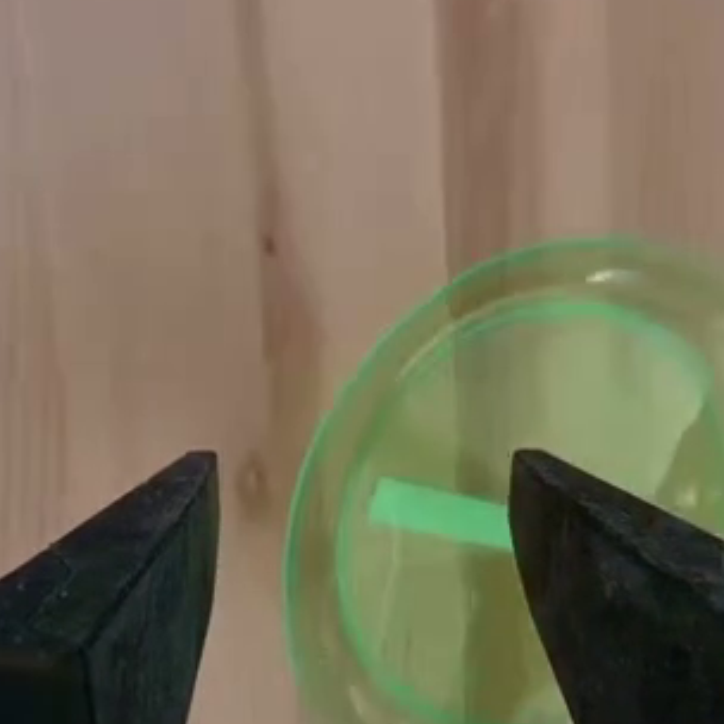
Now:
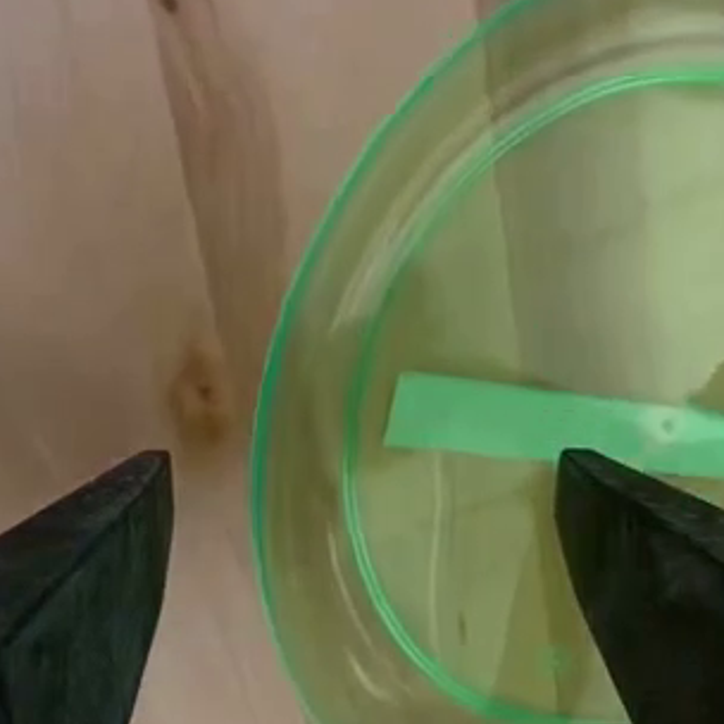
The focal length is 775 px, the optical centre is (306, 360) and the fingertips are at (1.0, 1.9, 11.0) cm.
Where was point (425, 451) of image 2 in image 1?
[390, 527]
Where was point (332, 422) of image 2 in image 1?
[334, 502]
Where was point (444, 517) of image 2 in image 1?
[397, 570]
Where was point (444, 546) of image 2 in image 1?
[397, 589]
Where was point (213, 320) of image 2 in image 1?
[271, 434]
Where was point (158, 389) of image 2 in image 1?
[232, 473]
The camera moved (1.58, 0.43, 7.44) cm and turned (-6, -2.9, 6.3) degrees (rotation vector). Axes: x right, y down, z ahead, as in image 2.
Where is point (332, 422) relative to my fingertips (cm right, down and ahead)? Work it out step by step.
Same point in image 1: (334, 502)
Lens distortion: small
Without the rotation = (334, 502) rotated by (6, 2.9, -6.3) degrees = (384, 414)
Shift in x = 384 - 332 = 52 px
Pixels from centre = 384 - 306 = 78 px
Depth = (focal length * move right - pixels from centre * move ahead) / shift = (775 * 1.58 - 78 * 7.44) / 52 = (1224.5 - 580.32) / 52 = 644.18 / 52 = 12.4 cm
Right of the camera = (x - centre x) * depth / focal length = (332 - 306) * 12.4 / 775 = 0.4 cm
Down from the camera = (y - centre y) * depth / focal length = (422 - 360) * 12.4 / 775 = 1.0 cm
Offset = (right, down, depth) - fingertips = (0.4, 1.0, 12.4) - (1.0, 1.9, 11.0) = (-0.6, -0.9, 1.4) cm
If I closed now, would that point be between the fingertips? no
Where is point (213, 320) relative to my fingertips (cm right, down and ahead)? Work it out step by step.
Same point in image 1: (271, 434)
Lens distortion: small
Without the rotation = (271, 434) rotated by (6, 2.9, -6.3) degrees = (314, 354)
Shift in x = 314 - 213 = 101 px
Pixels from centre = 314 - 306 = 8 px
Depth = (focal length * move right - pixels from centre * move ahead) / shift = (775 * 1.58 - 8 * 7.44) / 101 = (1224.5 - 59.52) / 101 = 1164.98 / 101 = 11.5 cm
Right of the camera = (x - centre x) * depth / focal length = (213 - 306) * 11.5 / 775 = -1.4 cm
Down from the camera = (y - centre y) * depth / focal length = (320 - 360) * 11.5 / 775 = -0.6 cm
Offset = (right, down, depth) - fingertips = (-1.4, -0.6, 11.5) - (1.0, 1.9, 11.0) = (-2.4, -2.5, 0.5) cm
If I closed now, would that point be between the fingertips? no
